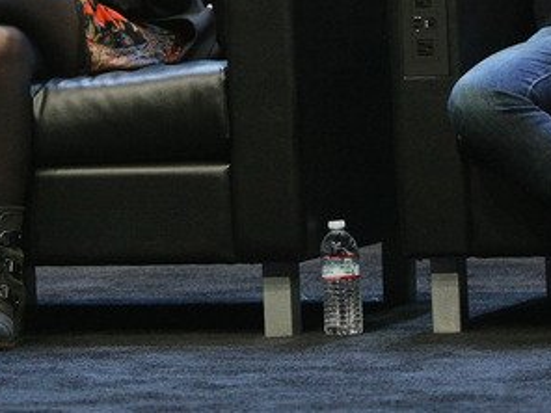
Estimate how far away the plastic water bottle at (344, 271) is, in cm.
580.5
